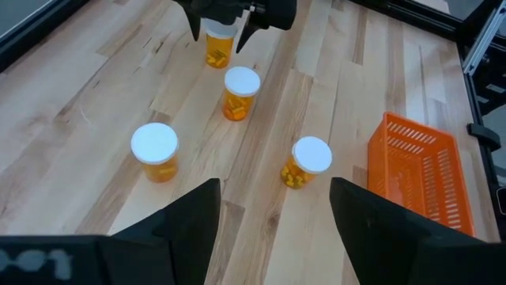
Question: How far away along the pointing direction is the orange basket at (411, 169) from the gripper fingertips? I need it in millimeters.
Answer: Around 261 millimeters to go.

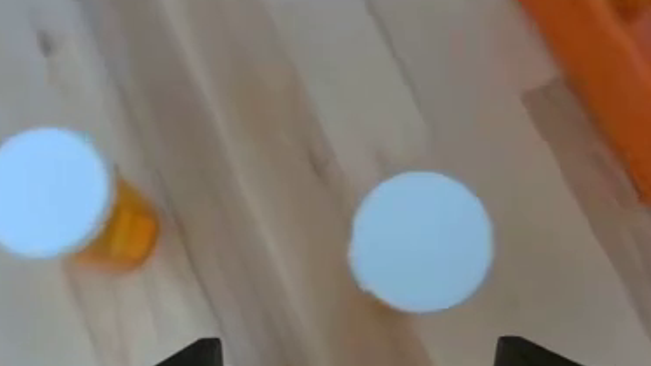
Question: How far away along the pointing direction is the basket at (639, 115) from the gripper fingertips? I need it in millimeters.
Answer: Around 121 millimeters to go.

